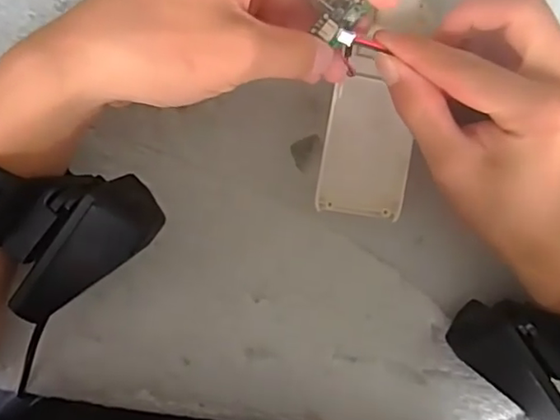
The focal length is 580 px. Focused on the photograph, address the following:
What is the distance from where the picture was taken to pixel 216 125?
0.953 feet

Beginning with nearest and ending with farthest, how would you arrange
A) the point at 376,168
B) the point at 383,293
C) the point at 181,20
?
1. the point at 181,20
2. the point at 376,168
3. the point at 383,293

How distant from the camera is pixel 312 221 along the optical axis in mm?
305

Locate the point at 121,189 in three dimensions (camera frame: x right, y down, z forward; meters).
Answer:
(-0.064, -0.008, 0.233)

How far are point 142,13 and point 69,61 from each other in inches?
1.19

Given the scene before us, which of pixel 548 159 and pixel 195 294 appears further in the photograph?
pixel 195 294

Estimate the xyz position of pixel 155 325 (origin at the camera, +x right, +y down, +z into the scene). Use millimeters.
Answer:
(-62, 57, 293)

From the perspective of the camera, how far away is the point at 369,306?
0.308m

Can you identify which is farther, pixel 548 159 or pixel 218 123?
pixel 218 123

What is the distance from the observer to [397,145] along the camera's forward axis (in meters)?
0.279

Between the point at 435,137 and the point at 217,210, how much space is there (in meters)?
0.115

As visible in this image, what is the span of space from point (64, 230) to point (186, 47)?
88 mm

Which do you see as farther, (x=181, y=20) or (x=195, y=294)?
(x=195, y=294)

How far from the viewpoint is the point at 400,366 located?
1.035 feet

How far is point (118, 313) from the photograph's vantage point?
0.294 meters

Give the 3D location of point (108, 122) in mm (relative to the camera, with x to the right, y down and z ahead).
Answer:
(-83, -42, 276)

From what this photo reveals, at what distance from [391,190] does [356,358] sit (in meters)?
0.091

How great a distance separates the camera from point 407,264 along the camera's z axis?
31.4cm

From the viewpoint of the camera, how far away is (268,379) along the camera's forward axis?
0.991 ft

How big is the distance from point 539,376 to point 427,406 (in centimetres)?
5.9

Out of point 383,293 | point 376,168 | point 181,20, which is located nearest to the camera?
point 181,20

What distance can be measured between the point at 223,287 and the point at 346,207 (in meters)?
0.075

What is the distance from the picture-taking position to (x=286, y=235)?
0.303m
